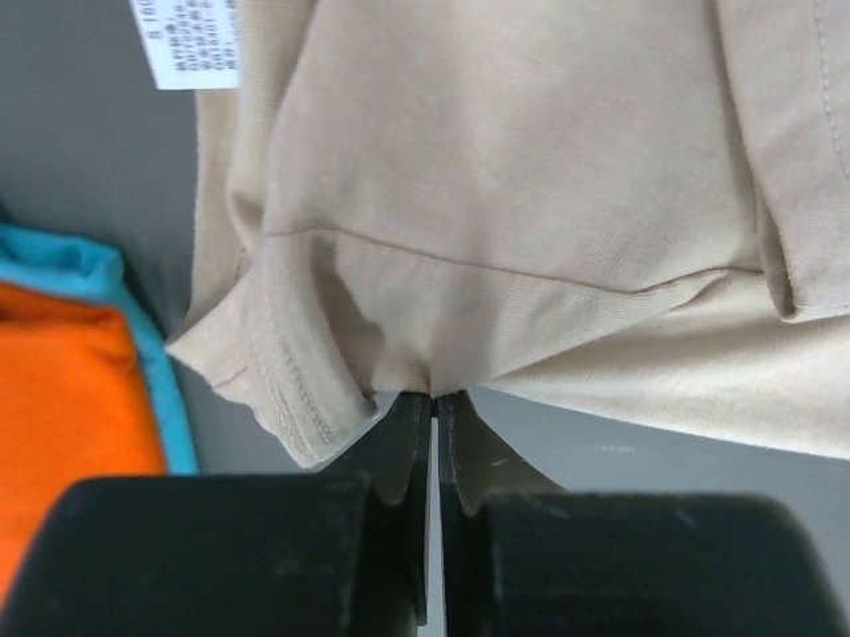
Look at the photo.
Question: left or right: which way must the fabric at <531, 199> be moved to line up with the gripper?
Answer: Left

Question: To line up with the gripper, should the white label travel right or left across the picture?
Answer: Right

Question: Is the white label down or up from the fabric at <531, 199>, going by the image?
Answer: Up

